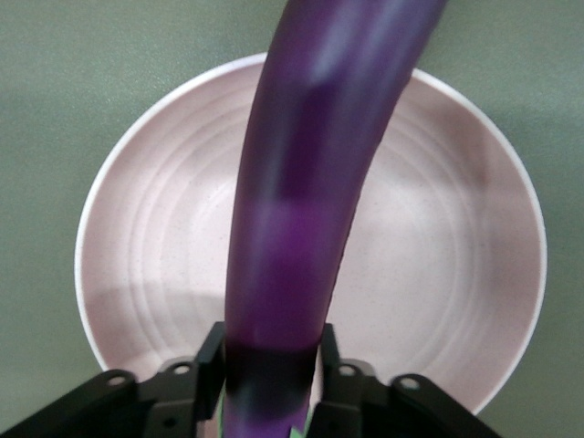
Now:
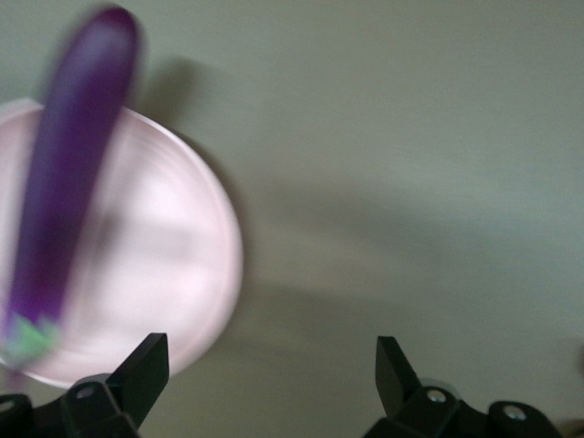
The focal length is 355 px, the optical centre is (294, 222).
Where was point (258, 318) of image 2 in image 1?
[541, 332]
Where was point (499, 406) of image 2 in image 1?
on the gripper
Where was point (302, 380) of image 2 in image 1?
out of view
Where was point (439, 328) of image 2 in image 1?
out of view
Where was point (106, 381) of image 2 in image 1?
on the gripper
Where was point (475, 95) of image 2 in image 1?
out of view
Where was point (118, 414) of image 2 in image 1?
on the gripper
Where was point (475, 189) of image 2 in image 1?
out of view
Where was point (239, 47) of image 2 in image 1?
out of view
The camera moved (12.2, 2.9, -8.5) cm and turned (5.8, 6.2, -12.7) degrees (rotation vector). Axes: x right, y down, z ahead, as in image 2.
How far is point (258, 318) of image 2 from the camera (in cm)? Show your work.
In image 1: (541, 332)
Lens distortion: small
Without the rotation = (541, 332) rotated by (-5.8, -6.2, 12.7) degrees = (465, 411)
Parallax in x = 465 − 258 = 207 px
Pixels from centre = 465 − 294 = 171 px
Depth = (focal length × move right − pixels from centre × move ahead) / parallax = (355 × 12.2 − 171 × (-8.5)) / 207 = (4331 − (-1453.5)) / 207 = 5784.5 / 207 = 27.9 cm
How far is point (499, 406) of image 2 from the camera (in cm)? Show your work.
In image 1: it moves with the camera, so can't triangulate
Depth ≈ 9.9 cm
